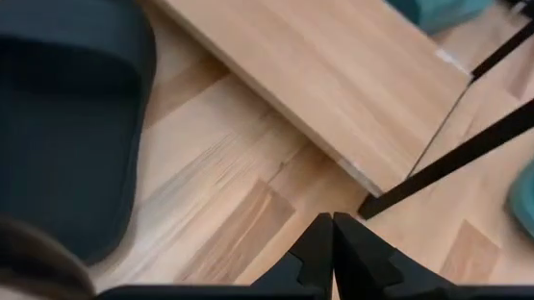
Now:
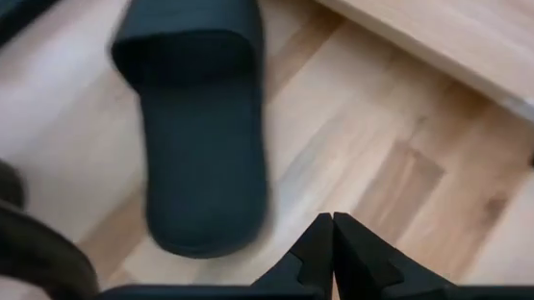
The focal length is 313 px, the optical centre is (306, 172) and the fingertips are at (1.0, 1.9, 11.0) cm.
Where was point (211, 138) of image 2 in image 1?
[76, 151]
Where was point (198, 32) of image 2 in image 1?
[84, 48]
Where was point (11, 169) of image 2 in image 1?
out of view
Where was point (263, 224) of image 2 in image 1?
[120, 243]
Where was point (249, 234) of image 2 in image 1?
[102, 251]
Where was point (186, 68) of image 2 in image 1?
[61, 77]
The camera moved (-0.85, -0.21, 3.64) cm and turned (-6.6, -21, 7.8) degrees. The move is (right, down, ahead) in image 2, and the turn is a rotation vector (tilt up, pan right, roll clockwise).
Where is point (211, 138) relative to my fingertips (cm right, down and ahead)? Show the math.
Match in image 1: (76, 151)
Lens distortion: small
With the camera's turn undone = (76, 151) rotated by (6.6, 21, -7.8) degrees = (216, 140)
Parallax in x = 216 - 211 = 5 px, too small to triangulate
Depth by eye ≈ 21.3 cm
Right of the camera = (x - centre x) · depth / focal length = (211 - 306) · 21.3 / 313 = -6.5 cm
Down from the camera = (y - centre y) · depth / focal length = (138 - 172) · 21.3 / 313 = -2.3 cm
From the fingertips = (right, down, depth) - fingertips = (-6.5, -2.3, 21.3) - (1.0, 1.9, 11.0) = (-7.5, -4.2, 10.3) cm
Is that point where the fingertips would close? no
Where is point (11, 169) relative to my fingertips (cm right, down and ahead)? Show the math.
Match in image 1: out of view, so can't triangulate
Depth by eye ≈ 21.8 cm
Right of the camera ≈ -20.9 cm
Down from the camera ≈ -0.2 cm
From the fingertips = (right, down, depth) - fingertips = (-20.9, -0.2, 21.8) - (1.0, 1.9, 11.0) = (-21.9, -2.1, 10.8) cm
Is that point where the fingertips would close? no
